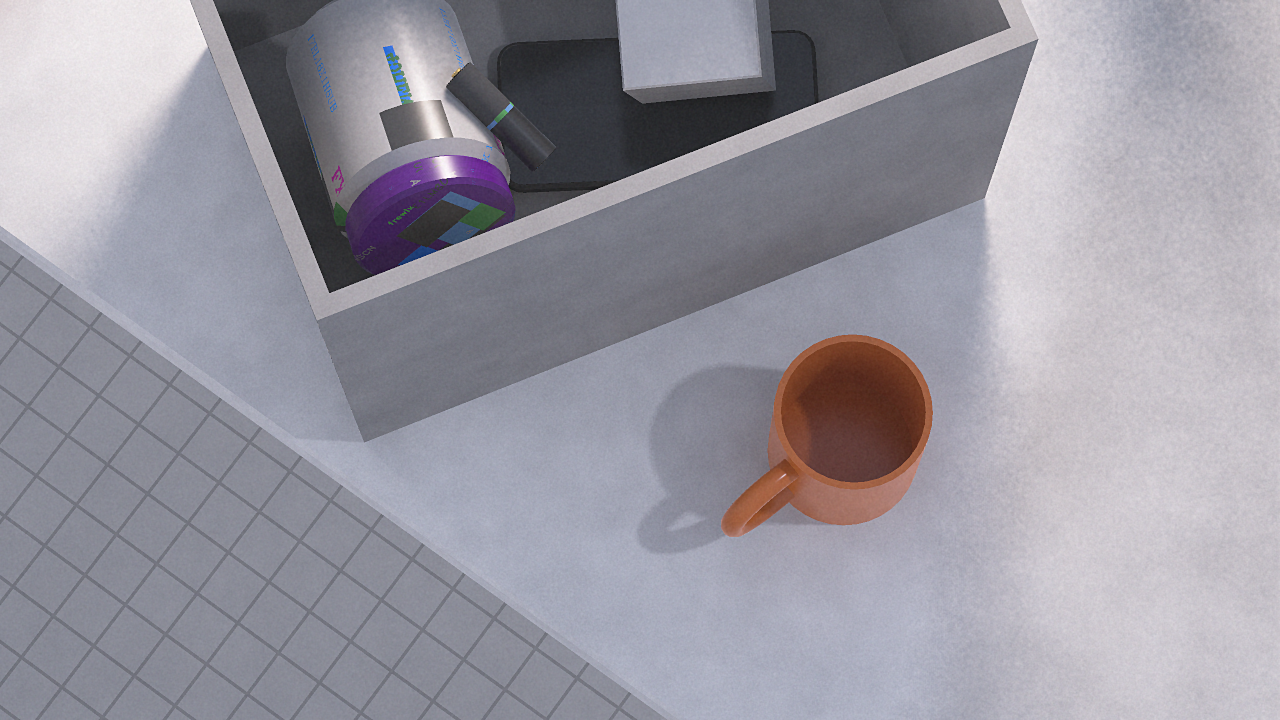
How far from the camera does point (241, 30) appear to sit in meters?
1.532

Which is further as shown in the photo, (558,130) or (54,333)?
(54,333)

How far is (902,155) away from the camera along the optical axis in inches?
55.54

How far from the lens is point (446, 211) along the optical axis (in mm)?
1385

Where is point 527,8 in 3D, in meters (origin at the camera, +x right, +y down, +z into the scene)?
(-0.051, -0.161, 1.558)

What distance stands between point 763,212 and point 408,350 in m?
0.157

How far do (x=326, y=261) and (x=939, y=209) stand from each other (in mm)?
276

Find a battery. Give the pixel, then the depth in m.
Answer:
(500, 116), 1.388 m

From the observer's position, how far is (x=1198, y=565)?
1.499 meters

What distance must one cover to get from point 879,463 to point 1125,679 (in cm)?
14.3

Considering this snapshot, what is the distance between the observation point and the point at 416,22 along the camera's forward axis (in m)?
1.410

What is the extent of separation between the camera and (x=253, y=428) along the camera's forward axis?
2297 millimetres

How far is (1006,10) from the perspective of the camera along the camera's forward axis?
132.8cm

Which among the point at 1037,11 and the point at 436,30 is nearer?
the point at 436,30

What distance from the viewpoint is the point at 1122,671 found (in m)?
1.488

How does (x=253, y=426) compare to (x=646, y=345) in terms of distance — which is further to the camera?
(x=253, y=426)

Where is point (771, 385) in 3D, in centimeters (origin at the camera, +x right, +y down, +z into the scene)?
(5.9, 1.1, 151.9)

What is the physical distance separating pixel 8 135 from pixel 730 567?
0.382 metres
